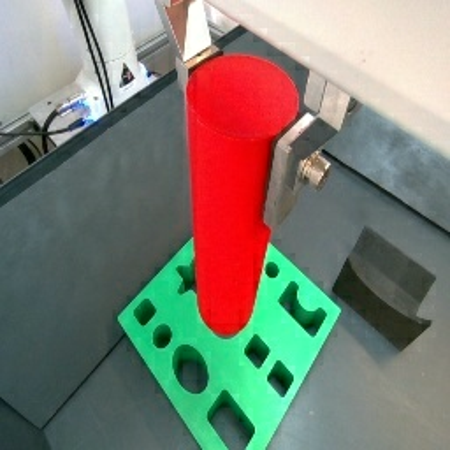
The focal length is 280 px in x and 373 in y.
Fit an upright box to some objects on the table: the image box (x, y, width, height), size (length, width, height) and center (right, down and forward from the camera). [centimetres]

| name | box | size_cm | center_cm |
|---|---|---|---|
| black curved block | [332, 229, 104, 121] | [11.9, 11.1, 6.3] | [25.7, 6.7, 44.1] |

